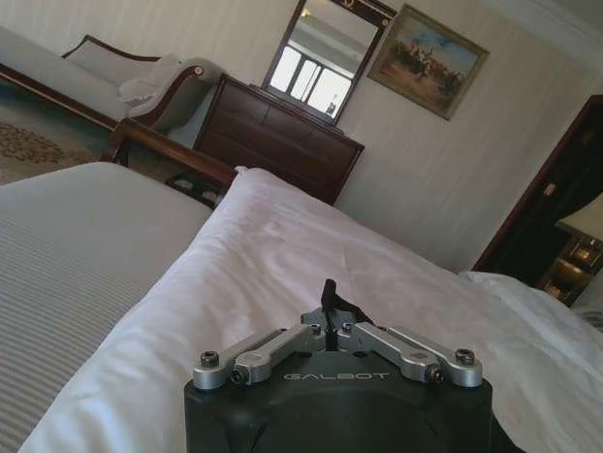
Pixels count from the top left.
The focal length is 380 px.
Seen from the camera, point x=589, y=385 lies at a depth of 38.1 in.
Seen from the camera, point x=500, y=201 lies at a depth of 136.5 in.
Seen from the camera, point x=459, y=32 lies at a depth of 121.0 in.
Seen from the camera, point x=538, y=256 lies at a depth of 131.2 in.
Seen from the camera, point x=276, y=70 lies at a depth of 123.3 in.
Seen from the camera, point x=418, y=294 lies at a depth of 38.4 in.
